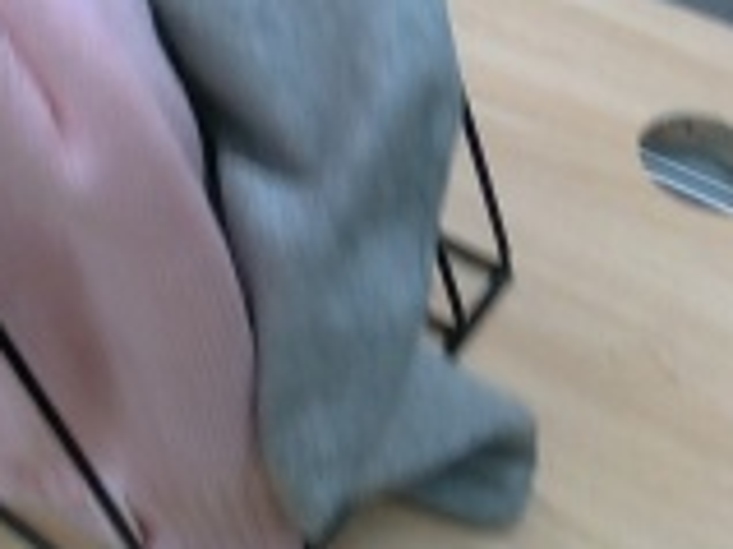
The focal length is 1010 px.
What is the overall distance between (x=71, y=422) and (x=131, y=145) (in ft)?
0.258

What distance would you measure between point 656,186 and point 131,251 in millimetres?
245

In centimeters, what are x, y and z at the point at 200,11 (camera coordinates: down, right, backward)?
(-4.9, -3.1, -18.3)

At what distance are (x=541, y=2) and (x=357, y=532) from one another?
0.255m

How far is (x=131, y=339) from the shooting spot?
0.189 meters

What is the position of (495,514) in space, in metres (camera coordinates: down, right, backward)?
(0.064, 0.033, -0.278)

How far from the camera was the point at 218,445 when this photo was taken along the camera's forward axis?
0.685ft

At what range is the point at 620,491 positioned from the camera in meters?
0.291

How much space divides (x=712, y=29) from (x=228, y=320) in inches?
12.45

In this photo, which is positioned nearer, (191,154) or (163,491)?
(191,154)

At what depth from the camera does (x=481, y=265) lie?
0.335 m

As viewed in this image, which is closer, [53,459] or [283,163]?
[283,163]

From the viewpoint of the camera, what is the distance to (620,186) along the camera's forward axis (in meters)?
0.366

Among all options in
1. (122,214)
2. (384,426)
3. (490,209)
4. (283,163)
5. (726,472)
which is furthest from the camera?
(490,209)

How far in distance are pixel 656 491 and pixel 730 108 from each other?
0.175 meters

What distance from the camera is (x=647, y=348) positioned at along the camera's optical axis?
1.061 ft

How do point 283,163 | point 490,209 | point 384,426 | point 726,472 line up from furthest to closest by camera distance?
point 490,209 > point 726,472 > point 384,426 > point 283,163

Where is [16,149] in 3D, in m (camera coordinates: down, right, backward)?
(-0.020, -0.056, -0.154)

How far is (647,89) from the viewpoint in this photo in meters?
0.402

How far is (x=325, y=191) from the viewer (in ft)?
0.611

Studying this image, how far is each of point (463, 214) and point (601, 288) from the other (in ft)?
0.166

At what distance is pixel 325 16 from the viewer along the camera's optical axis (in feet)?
0.614
